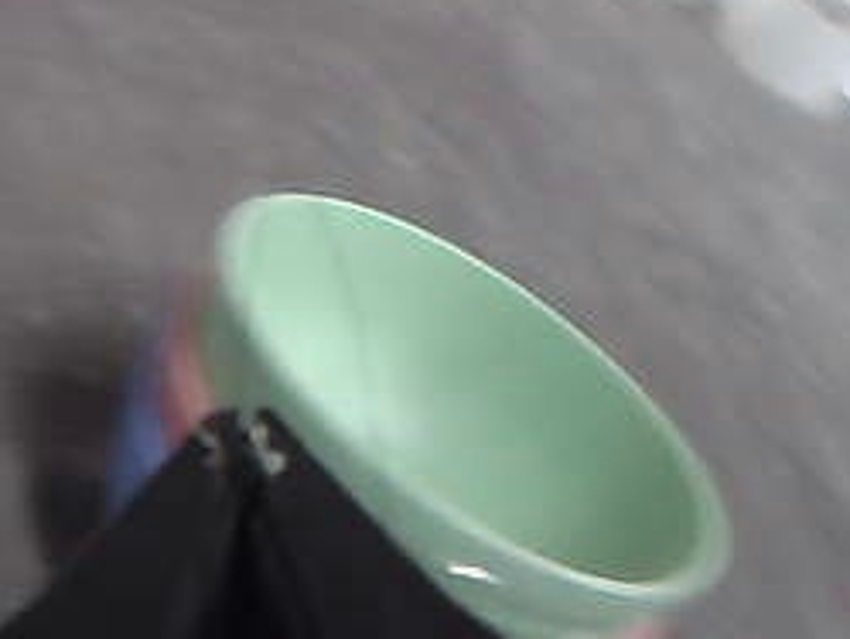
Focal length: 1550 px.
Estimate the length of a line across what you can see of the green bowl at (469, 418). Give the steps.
True size ≈ 14.2 cm
Edge pixels: (226, 224), (681, 600)
Size in pixels = sqrt((681 - 226)^2 + (600 - 224)^2) = 590 px
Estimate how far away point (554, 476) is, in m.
0.454
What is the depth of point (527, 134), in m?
0.833
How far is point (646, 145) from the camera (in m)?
0.902
